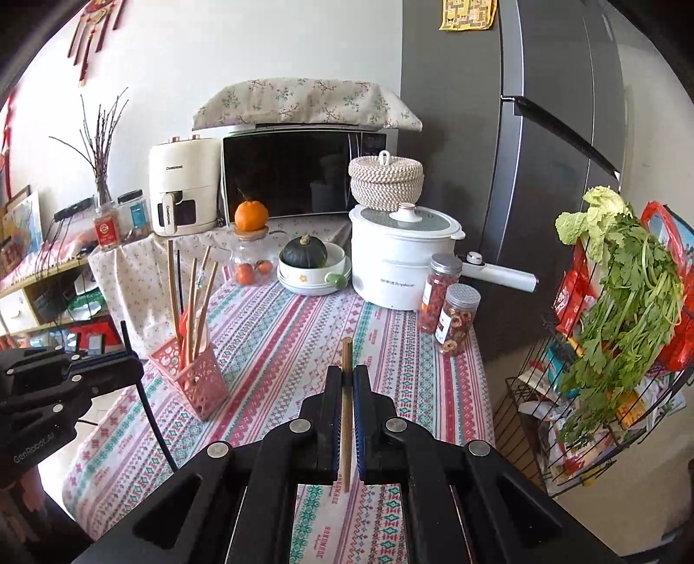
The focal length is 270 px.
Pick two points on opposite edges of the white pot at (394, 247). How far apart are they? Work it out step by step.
Real span ≈ 21.7 cm
Edge pixels: (406, 203), (410, 309)
Span in the image = √((410 - 406)² + (309 - 203)²) = 106 px
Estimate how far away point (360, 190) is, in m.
0.540
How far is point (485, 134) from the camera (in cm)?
50.5
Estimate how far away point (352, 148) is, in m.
0.631
